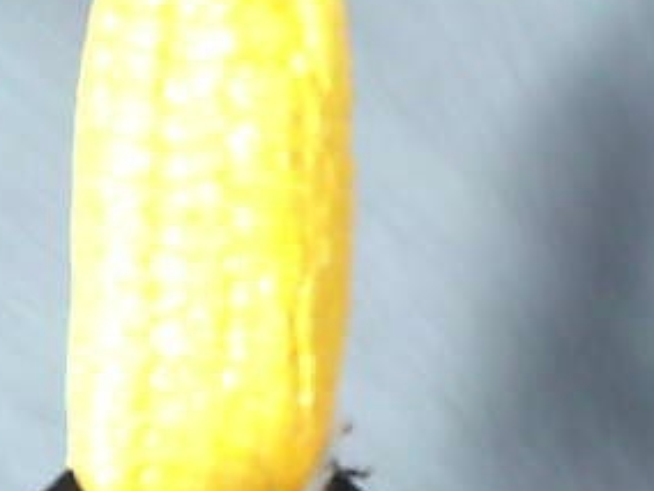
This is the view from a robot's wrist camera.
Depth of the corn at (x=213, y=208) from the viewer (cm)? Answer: 11.0 cm
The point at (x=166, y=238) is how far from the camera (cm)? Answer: 11.0 cm
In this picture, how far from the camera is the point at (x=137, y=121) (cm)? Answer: 11.0 cm
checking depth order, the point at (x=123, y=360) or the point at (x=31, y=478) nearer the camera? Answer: The point at (x=123, y=360)
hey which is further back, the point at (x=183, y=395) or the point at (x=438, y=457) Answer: The point at (x=438, y=457)
